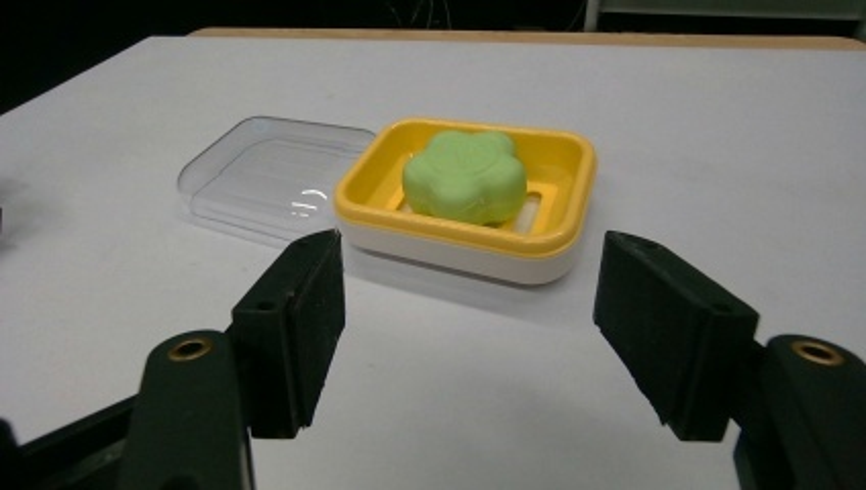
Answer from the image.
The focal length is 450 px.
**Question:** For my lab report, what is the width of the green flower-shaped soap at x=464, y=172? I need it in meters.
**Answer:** 0.063 m

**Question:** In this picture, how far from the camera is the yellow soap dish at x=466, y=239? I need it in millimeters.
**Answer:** 208 mm

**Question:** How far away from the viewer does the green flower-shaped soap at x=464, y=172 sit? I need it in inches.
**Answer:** 8.7 in

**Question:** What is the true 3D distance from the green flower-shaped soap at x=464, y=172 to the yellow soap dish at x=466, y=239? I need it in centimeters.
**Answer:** 3.6 cm

